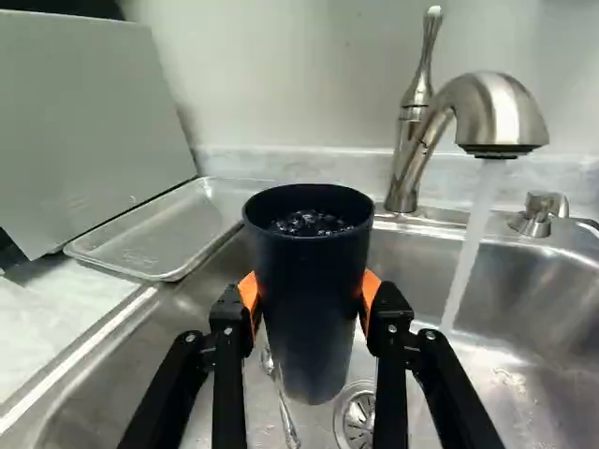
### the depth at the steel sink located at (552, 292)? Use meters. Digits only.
0.306

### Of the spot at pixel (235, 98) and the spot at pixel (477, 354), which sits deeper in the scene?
spot at pixel (235, 98)

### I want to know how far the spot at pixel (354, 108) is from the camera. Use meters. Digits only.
0.430

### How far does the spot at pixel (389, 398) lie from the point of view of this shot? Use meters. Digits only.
0.090

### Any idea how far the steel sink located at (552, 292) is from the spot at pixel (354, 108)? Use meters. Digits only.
0.432

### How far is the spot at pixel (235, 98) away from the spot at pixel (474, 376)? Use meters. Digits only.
0.697

